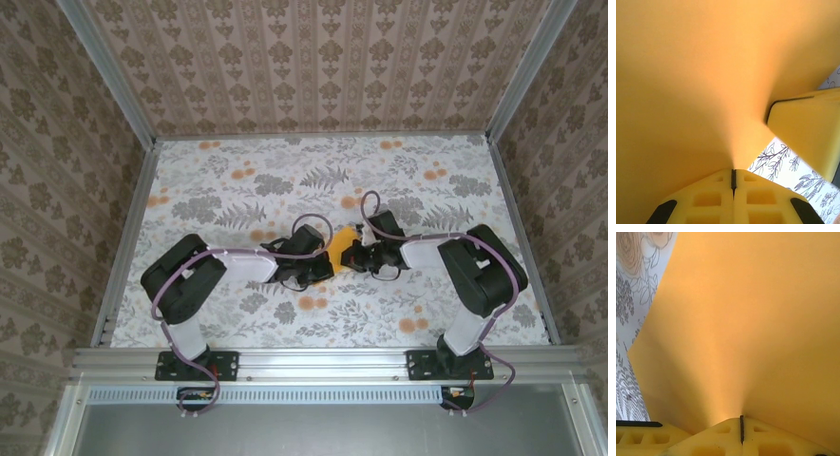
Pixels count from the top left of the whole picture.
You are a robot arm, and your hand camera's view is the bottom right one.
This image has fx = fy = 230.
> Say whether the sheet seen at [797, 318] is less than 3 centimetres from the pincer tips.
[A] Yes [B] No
[B] No
